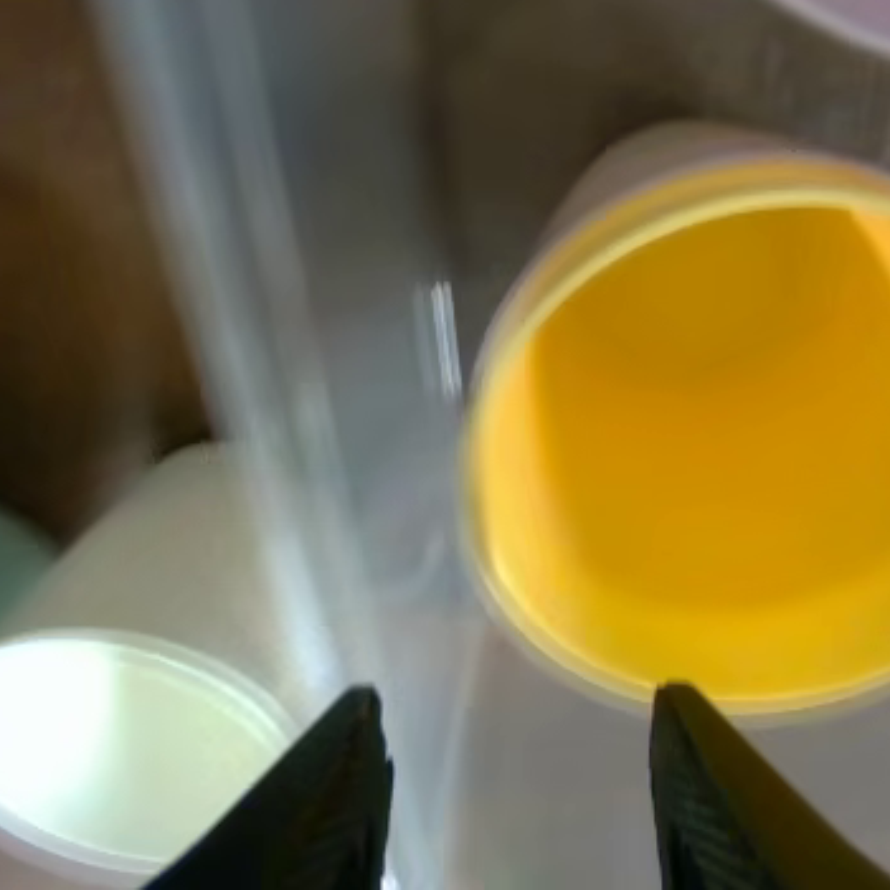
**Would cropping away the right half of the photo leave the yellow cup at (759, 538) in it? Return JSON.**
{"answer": "no"}

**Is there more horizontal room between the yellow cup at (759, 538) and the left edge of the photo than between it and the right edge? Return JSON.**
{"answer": "yes"}

